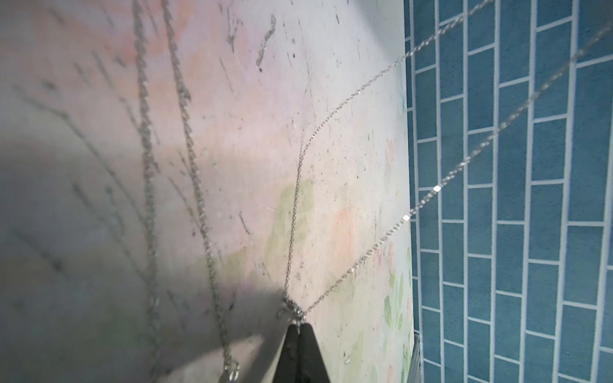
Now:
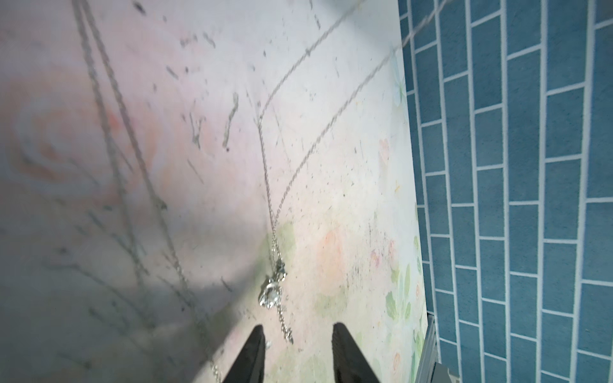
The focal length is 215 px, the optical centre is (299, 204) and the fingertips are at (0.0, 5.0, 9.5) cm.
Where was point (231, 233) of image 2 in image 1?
[254, 165]
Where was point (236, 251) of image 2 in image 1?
[257, 188]
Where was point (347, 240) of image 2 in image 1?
[357, 225]
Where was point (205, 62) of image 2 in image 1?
out of view
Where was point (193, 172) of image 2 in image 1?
[224, 75]
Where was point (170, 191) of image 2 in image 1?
[197, 81]
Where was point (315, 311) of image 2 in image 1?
[326, 291]
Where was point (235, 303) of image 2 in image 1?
[251, 250]
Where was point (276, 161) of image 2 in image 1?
[303, 108]
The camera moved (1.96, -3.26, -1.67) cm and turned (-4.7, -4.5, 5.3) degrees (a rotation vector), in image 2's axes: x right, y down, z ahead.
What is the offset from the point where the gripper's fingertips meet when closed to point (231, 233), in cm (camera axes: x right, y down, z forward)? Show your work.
Same point in image 1: (254, 165)
Lens distortion: small
Corrected for the turn = (254, 165) rotated by (4.7, 4.5, -5.3) degrees = (267, 151)
Disparity in y = 151 − 233 = -82 px
Pixels from centre = 151 − 204 = -53 px
Depth = (focal length × move down − pixels from centre × move ahead) ÷ disparity = (215 × (-3.26) − (-53) × (-1.67)) ÷ (-82) = (-700.9 − 88.51) ÷ (-82) = -789.41 ÷ (-82) = 9.6 cm
Right of the camera = (x − centre x) × depth ÷ focal length = (231 − 299) × 9.6 ÷ 215 = -3.0 cm
Down from the camera = (y − centre y) × depth ÷ focal length = (233 − 204) × 9.6 ÷ 215 = 1.3 cm
From the fingertips = (right, down, depth) − fingertips = (-3.0, 1.3, 9.6) − (0.0, 5.0, 9.5) = (-3.0, -3.7, 0.1) cm
Is that point where the fingertips would close? no
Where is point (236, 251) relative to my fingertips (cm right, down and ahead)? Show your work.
Same point in image 1: (257, 188)
Lens distortion: small
Corrected for the turn = (257, 188) rotated by (4.7, 4.5, -5.3) degrees = (272, 174)
Disparity in y = 174 − 251 = -77 px
Pixels from centre = 174 − 204 = -30 px
Depth = (focal length × move down − pixels from centre × move ahead) ÷ disparity = (215 × (-3.26) − (-30) × (-1.67)) ÷ (-77) = (-700.9 − 50.1) ÷ (-77) = -751 ÷ (-77) = 9.8 cm
Right of the camera = (x − centre x) × depth ÷ focal length = (236 − 299) × 9.8 ÷ 215 = -2.9 cm
Down from the camera = (y − centre y) × depth ÷ focal length = (251 − 204) × 9.8 ÷ 215 = 2.1 cm
From the fingertips = (right, down, depth) − fingertips = (-2.9, 2.1, 9.8) − (0.0, 5.0, 9.5) = (-2.9, -2.9, 0.3) cm
Is that point where the fingertips would close? no
